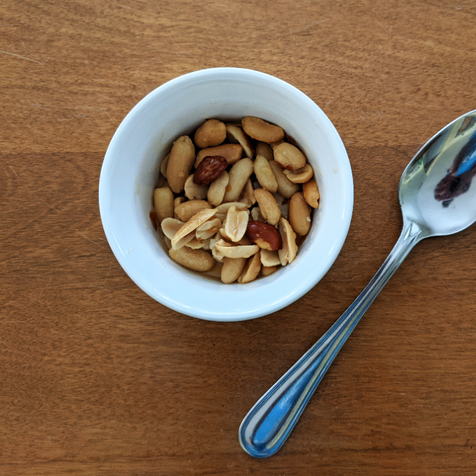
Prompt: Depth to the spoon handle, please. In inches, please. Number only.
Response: 9

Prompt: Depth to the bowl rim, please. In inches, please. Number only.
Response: 7

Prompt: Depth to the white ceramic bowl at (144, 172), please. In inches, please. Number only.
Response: 8

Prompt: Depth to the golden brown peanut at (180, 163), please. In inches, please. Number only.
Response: 8

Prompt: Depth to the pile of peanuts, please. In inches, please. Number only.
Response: 8

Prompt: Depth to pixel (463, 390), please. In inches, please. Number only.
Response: 9

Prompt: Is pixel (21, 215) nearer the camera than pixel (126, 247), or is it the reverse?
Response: pixel (126, 247)

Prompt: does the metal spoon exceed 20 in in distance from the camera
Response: No.

